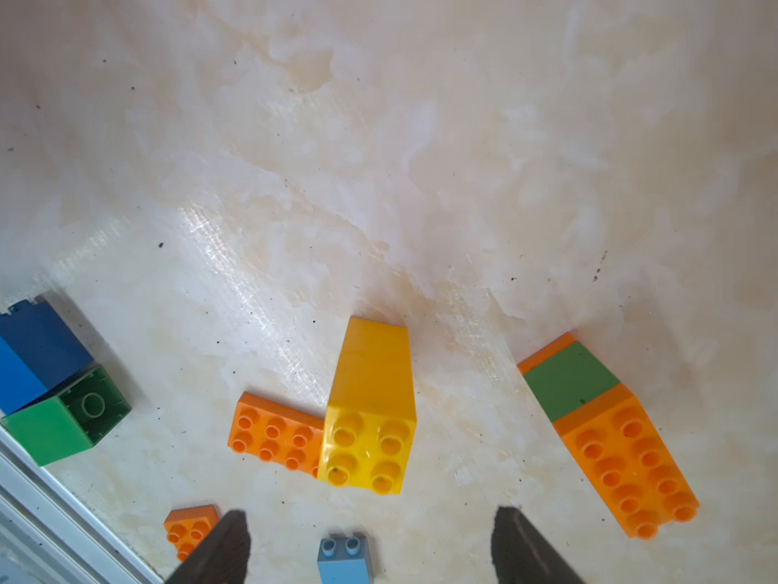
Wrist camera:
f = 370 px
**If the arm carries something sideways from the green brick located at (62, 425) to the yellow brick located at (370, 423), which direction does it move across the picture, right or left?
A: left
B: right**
B

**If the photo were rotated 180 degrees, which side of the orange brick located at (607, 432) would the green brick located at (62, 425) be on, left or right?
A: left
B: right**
B

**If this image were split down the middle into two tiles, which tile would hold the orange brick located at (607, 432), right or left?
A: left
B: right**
B

